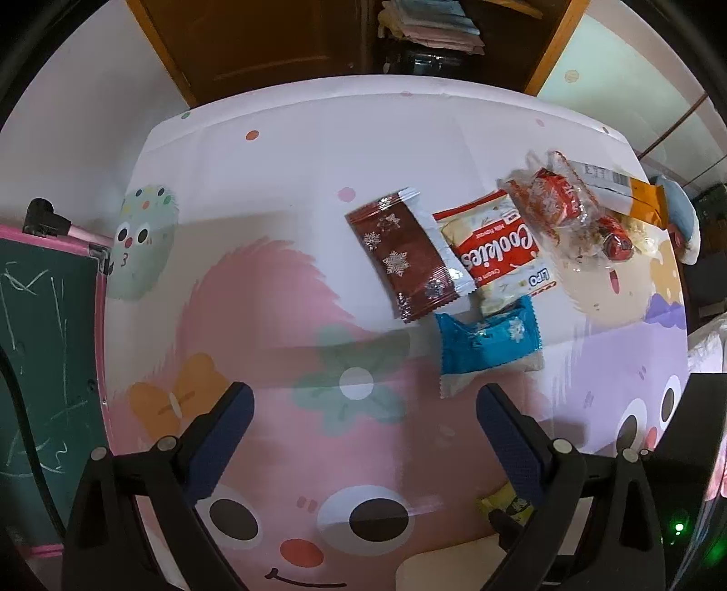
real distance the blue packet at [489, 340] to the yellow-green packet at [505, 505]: 12 cm
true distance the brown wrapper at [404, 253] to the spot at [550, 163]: 19 cm
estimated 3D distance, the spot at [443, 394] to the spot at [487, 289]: 7 cm
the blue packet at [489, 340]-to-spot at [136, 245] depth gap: 4 cm
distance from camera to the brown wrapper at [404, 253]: 17 cm
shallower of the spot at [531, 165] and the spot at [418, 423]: the spot at [418, 423]
